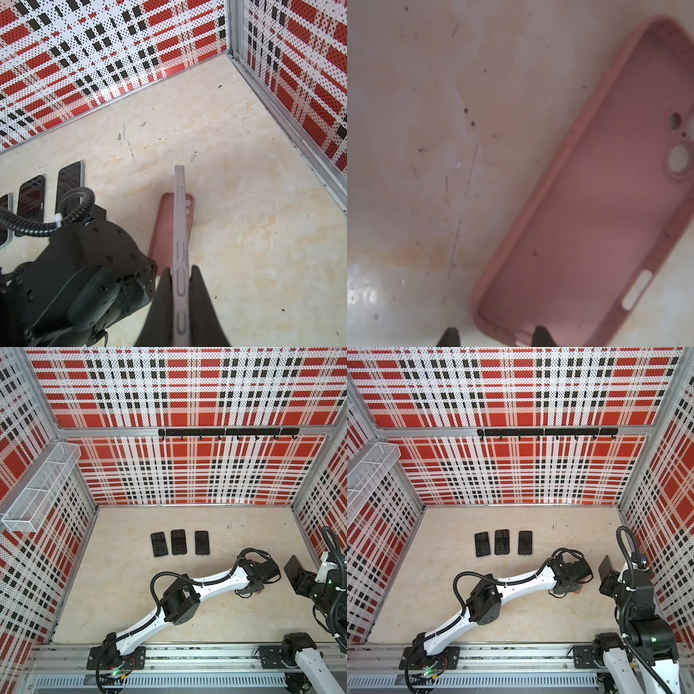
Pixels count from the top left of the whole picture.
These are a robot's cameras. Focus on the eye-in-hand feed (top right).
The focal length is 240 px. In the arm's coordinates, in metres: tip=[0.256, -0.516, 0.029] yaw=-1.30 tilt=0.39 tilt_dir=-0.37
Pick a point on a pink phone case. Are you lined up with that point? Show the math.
Pink phone case: at (608, 202)
Where the gripper would land: (484, 318)
Error right in the picture ≈ 0.062 m
Error up in the picture ≈ 0.048 m
Picture right, in the arm's axes = (cos(yaw), sin(yaw)) = (cos(-1.30), sin(-1.30)) = (0.267, -0.964)
Picture up, in the arm's axes = (-sin(yaw), cos(yaw)) = (0.964, 0.267)
Move = error right × picture right + error up × picture up = 0.062 × (0.267, -0.964) + 0.048 × (0.964, 0.267) = (0.063, -0.047) m
New position = tip + move = (0.256, -0.516) + (0.063, -0.047) = (0.319, -0.563) m
Length of the move = √(0.063² + (-0.047)²) = 0.079 m
Lined up (within 0.02 m)? 0.079 ≥ 0.02, so no
